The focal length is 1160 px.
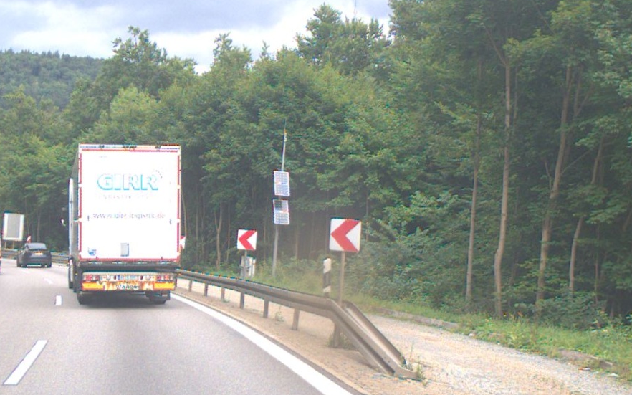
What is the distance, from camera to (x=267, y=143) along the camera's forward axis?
68093 mm

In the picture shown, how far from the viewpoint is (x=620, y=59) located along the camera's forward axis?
104 ft

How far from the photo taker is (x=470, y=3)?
34965 mm

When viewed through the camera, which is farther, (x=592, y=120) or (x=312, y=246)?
(x=312, y=246)

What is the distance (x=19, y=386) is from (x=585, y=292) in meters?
23.6

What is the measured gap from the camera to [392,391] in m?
13.2

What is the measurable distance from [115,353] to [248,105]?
182 ft

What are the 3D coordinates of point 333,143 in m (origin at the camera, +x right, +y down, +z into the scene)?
(0.98, -3.01, 68.89)

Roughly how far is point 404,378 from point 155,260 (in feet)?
46.7

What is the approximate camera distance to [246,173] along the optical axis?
7841 cm

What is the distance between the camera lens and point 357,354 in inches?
711

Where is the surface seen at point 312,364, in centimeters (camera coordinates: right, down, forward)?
(-4, 215, 1567)

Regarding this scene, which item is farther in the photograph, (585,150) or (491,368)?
(585,150)

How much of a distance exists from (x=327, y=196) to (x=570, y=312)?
38.7 m

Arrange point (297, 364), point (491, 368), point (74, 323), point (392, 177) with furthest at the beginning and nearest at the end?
point (392, 177) → point (74, 323) → point (491, 368) → point (297, 364)

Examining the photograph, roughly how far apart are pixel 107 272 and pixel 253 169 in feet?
138

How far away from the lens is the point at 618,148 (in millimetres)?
32121

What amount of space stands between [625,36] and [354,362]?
19.2 metres

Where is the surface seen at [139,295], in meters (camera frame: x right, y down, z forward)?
(-4.57, 2.43, 29.65)

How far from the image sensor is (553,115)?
38592 mm

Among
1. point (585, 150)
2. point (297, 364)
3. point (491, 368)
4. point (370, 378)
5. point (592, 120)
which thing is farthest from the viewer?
point (585, 150)

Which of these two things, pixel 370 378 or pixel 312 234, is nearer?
pixel 370 378

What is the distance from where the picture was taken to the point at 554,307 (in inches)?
1278
